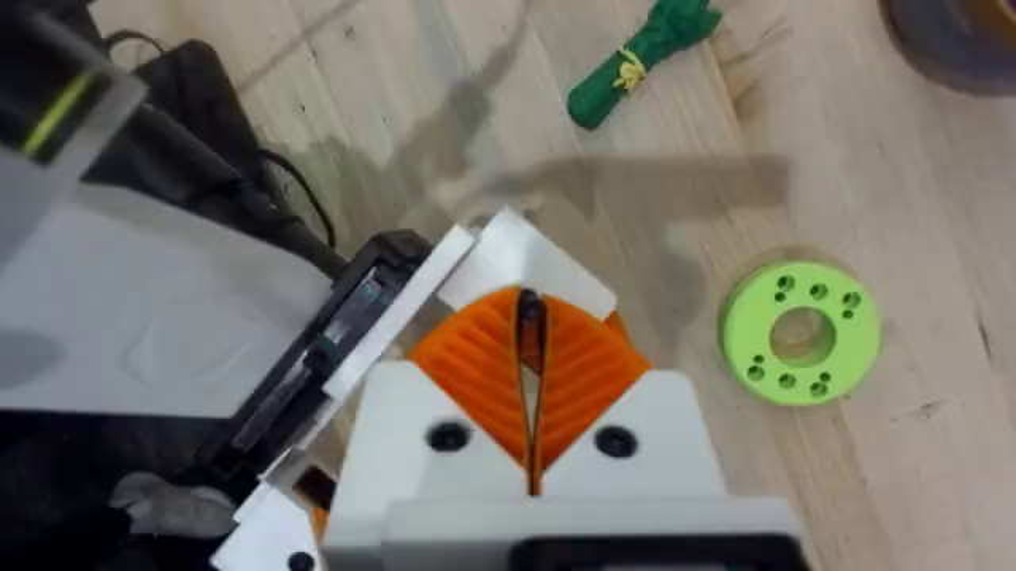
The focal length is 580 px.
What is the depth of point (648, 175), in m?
0.360
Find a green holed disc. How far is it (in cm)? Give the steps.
Position in the image: (799, 370)
Edges: (721, 333), (880, 333)
Apparent size = 880 - 721 = 159 px
Physical size ≈ 9.0 cm
Depth = focal length × physical size / apparent size = 580 × 9.0 / 159 = 32.8 cm
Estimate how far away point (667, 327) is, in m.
0.374
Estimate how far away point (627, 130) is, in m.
0.357
